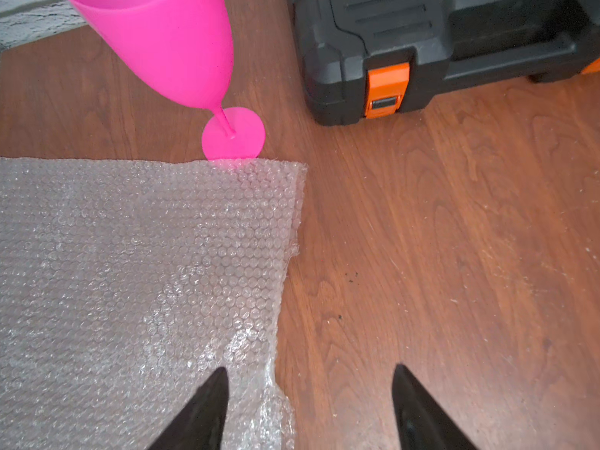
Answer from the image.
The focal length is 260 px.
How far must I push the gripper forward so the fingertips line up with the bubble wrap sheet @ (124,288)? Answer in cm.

About 14.6 cm

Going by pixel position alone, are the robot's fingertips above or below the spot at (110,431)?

Above

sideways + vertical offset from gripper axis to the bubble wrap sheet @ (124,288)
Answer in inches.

Left: 7.7 in and down: 3.3 in

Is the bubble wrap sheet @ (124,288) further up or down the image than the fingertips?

Up

